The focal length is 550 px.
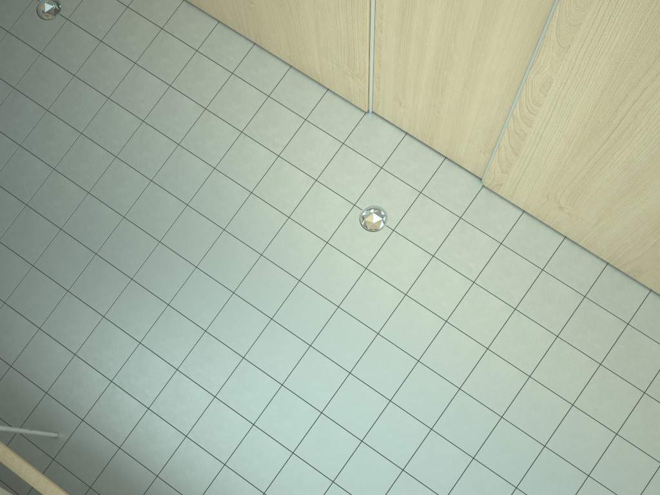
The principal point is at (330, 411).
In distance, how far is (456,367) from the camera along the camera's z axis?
11.7 ft

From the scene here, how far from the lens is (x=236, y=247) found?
3.76 m

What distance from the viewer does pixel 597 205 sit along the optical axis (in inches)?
125

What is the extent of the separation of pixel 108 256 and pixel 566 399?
10.6 ft

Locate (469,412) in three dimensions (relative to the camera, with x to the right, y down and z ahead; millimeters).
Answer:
(903, 5, 3543)

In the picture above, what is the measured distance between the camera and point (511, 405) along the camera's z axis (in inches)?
139

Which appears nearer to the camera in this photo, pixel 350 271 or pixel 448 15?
pixel 448 15

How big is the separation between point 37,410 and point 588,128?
3.70m

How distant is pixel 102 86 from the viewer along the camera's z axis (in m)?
3.95

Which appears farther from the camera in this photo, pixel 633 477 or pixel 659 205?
pixel 633 477

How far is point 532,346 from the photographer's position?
3566mm

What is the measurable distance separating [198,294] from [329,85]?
1711 millimetres

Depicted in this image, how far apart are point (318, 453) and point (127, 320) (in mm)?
1596

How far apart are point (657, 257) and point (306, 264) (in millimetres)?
2152

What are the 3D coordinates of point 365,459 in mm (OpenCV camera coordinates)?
(228, 314, 3547)

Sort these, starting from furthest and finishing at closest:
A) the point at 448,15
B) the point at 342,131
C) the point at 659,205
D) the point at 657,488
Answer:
the point at 342,131 > the point at 657,488 > the point at 659,205 > the point at 448,15

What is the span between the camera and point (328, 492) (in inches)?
139

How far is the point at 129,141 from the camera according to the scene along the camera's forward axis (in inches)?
153

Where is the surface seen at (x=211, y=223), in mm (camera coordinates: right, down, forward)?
(-818, -1296, 3788)

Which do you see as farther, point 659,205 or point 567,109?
point 659,205

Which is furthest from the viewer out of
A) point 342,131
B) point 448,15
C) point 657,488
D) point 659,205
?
point 342,131

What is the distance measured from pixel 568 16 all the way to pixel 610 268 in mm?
1708

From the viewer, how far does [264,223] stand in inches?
148
